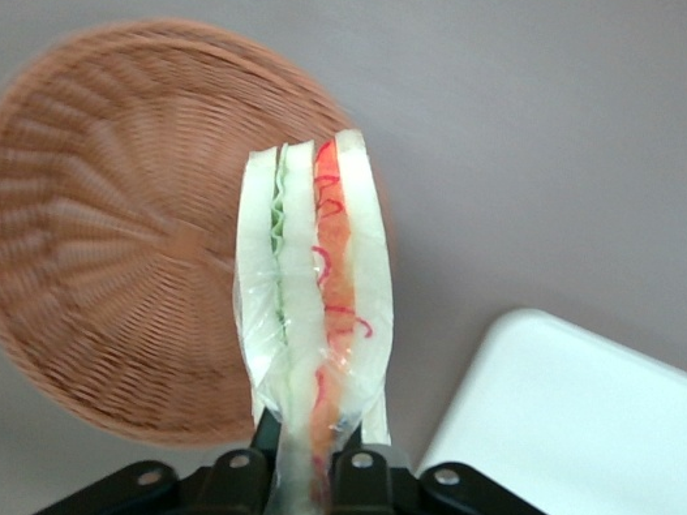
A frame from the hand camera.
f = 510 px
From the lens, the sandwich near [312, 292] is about 14.0 centimeters away.
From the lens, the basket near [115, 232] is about 38.5 centimeters away.
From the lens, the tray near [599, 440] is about 41.8 centimeters away.
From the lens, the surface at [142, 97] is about 36.1 centimeters away.
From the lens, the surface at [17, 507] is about 44.4 centimeters away.
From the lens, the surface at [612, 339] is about 40.2 centimeters away.
